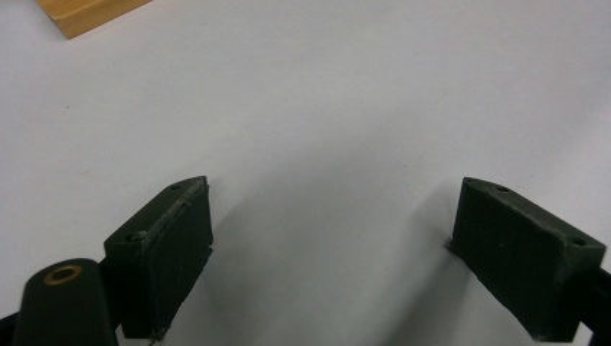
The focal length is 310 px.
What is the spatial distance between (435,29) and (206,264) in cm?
15.2

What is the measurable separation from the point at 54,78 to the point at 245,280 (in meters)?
0.13

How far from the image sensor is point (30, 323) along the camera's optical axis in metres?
0.05

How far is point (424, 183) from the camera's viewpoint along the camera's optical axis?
4.69 inches

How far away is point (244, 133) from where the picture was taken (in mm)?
129

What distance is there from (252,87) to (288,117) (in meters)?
0.02

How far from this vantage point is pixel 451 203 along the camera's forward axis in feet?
0.38

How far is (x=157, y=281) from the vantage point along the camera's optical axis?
6.5 centimetres

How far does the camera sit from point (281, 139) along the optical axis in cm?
12.8

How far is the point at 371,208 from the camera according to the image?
0.12m

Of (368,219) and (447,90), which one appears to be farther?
(447,90)

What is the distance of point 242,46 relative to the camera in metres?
0.15

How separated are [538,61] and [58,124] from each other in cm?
21.7

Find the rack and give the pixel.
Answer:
(88,10)

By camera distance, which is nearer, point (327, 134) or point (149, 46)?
point (327, 134)

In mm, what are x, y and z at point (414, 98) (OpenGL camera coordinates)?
(48, 33, -138)

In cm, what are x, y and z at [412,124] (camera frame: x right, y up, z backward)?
(4.5, 2.0, -13.1)

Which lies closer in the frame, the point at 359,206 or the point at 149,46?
the point at 359,206
